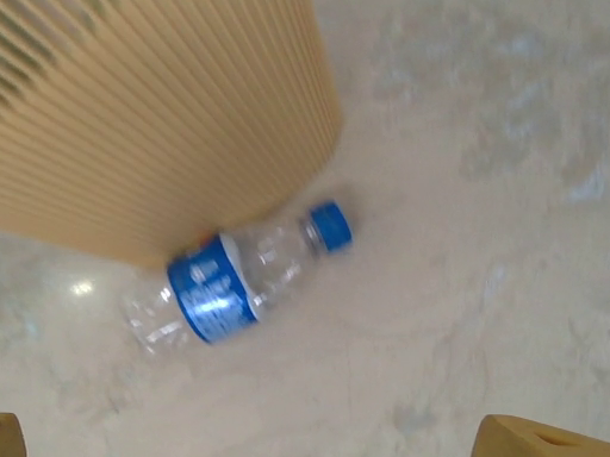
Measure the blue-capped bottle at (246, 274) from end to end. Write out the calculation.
Actual size ≈ 15.6 cm
Edge pixels: (133, 331), (348, 224)
Size in pixels = √((348 − 133)² + (331 − 224)²) = 240 px
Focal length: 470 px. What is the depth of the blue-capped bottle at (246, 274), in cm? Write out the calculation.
Distance = focal length × actual size ÷ size in pixels = 470 × 15.6 ÷ 240 = 30.6 cm
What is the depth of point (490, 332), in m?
0.261
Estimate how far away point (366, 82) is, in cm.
32.7
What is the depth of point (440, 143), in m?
0.297
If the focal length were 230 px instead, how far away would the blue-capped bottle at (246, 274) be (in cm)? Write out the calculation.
Distance = focal length × actual size ÷ size in pixels = 230 × 15.6 ÷ 240 = 14.9 cm
